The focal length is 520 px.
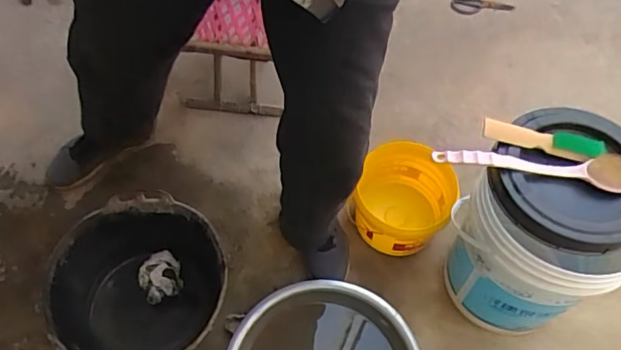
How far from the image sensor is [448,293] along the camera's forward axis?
1235 mm

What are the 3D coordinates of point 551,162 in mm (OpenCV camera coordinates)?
(420, -22, 916)

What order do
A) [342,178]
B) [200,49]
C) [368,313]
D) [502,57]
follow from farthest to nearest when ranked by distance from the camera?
[502,57] → [200,49] → [368,313] → [342,178]

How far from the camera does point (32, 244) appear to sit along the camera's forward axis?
1254mm

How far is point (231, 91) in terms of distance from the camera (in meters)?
1.45

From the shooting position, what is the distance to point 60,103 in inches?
57.66

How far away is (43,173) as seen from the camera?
4.371 ft

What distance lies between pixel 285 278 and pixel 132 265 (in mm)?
359

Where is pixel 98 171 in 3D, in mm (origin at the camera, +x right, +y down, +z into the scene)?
(-550, -10, 1331)

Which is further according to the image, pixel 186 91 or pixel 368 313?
pixel 186 91

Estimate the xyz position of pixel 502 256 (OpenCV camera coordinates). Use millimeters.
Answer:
(336, 143, 916)

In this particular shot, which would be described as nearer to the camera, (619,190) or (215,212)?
(619,190)

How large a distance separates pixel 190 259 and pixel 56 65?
751 mm

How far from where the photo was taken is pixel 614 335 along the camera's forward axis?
3.886ft

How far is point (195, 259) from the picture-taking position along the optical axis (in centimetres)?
120.7

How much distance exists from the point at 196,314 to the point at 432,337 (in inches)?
21.01

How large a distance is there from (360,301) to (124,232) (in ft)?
1.84

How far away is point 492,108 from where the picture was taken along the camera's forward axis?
1.52m

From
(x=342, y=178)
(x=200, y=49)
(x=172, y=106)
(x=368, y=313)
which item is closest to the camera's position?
(x=342, y=178)

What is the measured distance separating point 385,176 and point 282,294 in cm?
41.0

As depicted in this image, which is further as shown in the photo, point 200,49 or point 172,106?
point 172,106

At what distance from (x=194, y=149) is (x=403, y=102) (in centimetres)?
63.0

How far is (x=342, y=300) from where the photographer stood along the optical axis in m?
1.10
